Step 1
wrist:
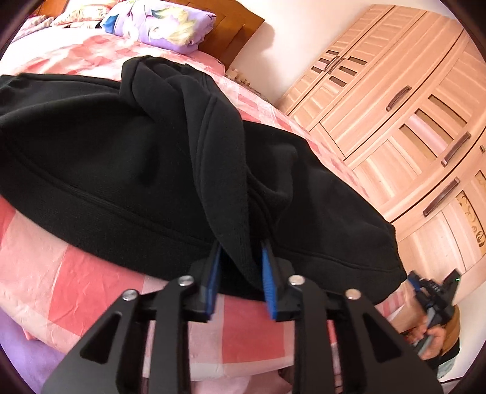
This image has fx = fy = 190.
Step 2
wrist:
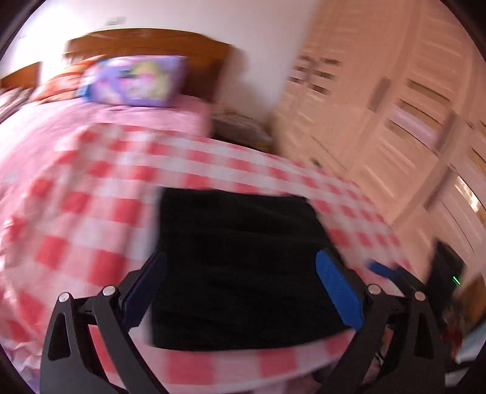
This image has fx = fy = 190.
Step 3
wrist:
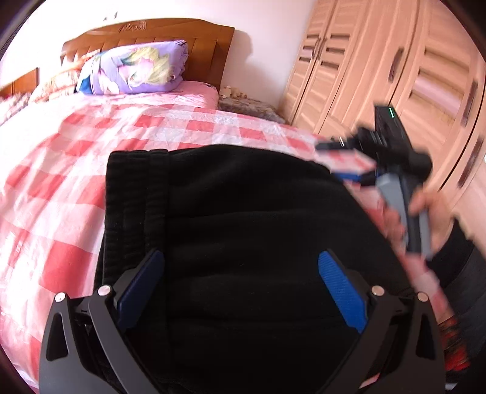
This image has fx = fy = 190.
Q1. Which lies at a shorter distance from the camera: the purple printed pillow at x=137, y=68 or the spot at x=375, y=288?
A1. the spot at x=375, y=288

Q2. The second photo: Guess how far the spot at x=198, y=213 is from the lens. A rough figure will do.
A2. The depth is 24 cm.

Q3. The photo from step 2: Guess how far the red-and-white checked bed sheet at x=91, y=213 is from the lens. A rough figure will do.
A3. It's about 25 cm away.

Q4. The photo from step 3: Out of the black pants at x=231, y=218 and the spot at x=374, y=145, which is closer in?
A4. the black pants at x=231, y=218

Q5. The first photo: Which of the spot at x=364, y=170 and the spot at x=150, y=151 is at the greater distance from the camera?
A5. Probably the spot at x=364, y=170.

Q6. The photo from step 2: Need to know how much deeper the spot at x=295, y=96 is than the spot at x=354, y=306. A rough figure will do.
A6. Depth difference is 134 cm.

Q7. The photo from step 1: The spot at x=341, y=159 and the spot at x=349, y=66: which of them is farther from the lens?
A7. The more distant is the spot at x=349, y=66.

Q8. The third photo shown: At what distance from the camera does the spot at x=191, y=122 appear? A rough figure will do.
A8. I'd estimate 39 cm.

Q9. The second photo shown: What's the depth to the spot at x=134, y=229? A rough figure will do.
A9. It's about 26 cm away.

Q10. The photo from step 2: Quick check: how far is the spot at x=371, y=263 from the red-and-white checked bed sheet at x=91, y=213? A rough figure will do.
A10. Looks like 49 cm.

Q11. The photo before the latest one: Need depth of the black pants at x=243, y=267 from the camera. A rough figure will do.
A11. Close to 22 cm.

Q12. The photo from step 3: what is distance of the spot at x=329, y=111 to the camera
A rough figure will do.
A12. About 99 cm from the camera.

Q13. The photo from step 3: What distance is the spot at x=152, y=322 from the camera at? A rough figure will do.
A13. Close to 8 cm.

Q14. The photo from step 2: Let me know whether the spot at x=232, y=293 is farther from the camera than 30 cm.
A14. no

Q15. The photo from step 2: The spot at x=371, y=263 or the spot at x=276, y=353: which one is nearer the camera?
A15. The spot at x=276, y=353 sits closer.

